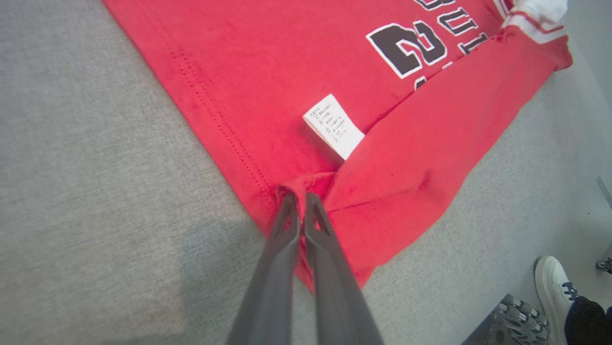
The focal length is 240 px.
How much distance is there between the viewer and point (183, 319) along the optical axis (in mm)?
102

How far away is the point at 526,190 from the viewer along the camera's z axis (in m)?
0.223

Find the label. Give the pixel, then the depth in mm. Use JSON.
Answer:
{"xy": [333, 125], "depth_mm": 131}

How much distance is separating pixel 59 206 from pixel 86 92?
53mm

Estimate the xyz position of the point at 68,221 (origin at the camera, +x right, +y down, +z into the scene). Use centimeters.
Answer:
(-9.8, 2.3, 9.5)

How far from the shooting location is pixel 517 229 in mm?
207

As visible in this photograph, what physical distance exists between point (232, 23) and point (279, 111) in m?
0.064

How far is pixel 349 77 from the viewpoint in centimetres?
16.3

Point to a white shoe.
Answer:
(552, 287)

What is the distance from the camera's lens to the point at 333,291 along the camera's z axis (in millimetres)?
61

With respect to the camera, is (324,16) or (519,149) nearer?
(324,16)

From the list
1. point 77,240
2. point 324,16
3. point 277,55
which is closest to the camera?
point 77,240

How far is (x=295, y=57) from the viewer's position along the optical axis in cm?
15.3

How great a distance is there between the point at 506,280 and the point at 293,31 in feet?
0.849

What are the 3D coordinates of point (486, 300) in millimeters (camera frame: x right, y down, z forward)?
(143, 106, 181)

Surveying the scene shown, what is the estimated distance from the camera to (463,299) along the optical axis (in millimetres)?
169

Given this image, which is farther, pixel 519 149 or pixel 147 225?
pixel 519 149

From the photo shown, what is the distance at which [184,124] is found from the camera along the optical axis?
0.393ft

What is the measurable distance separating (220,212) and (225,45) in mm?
96
